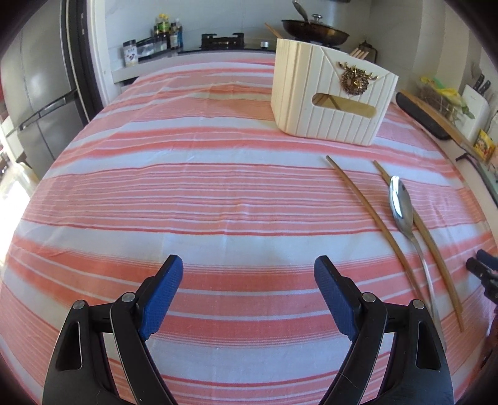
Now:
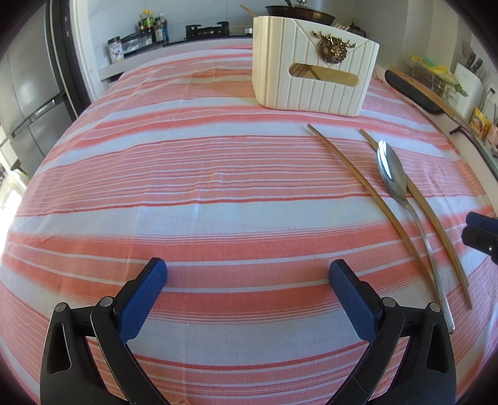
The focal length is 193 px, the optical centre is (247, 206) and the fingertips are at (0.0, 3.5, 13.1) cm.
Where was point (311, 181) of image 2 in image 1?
[330, 216]
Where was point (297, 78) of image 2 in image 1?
[319, 108]
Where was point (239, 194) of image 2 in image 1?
[265, 227]
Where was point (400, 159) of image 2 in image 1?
[409, 191]
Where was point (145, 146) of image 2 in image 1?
[167, 166]
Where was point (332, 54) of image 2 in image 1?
[355, 86]
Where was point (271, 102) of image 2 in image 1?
[292, 129]
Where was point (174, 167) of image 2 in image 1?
[199, 193]
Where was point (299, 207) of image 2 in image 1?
[319, 241]
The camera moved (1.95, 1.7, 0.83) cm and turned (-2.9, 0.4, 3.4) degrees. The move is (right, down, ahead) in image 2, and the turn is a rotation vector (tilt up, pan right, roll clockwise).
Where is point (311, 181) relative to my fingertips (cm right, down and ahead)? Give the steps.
Match in image 1: (330, 216)
Lens distortion: too large to triangulate
Depth by eye ≈ 15.0 cm
Right of the camera ≈ 5.2 cm
Down from the camera ≈ -2.0 cm
From the fingertips = (right, down, depth) − fingertips = (5.2, -2.0, 15.0) − (0.0, 3.5, 13.1) = (5.2, -5.5, 1.9) cm
If I closed now, would that point be between the fingertips? no
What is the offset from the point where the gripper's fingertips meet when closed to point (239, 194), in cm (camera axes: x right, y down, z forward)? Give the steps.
Match in image 1: (265, 227)
Lens distortion: small
With the camera's turn undone = (265, 227) rotated by (2.9, -0.4, -3.4) degrees = (264, 216)
Shift in x = 264 − 239 = 25 px
Pixels from centre = 264 − 247 = 17 px
Depth = (focal length × move right − pixels from centre × move ahead) ÷ shift = (193 × 1.95 − 17 × 0.83) ÷ 25 = (376.35 − 14.11) ÷ 25 = 362.24 ÷ 25 = 14.5 cm
Right of the camera = (x − centre x) × depth ÷ focal length = (239 − 247) × 14.5 ÷ 193 = -0.6 cm
Down from the camera = (y − centre y) × depth ÷ focal length = (194 − 206) × 14.5 ÷ 193 = -0.9 cm
From the fingertips = (right, down, depth) − fingertips = (-0.6, -0.9, 14.5) − (0.0, 3.5, 13.1) = (-0.6, -4.4, 1.4) cm
If I closed now, would that point be between the fingertips? no
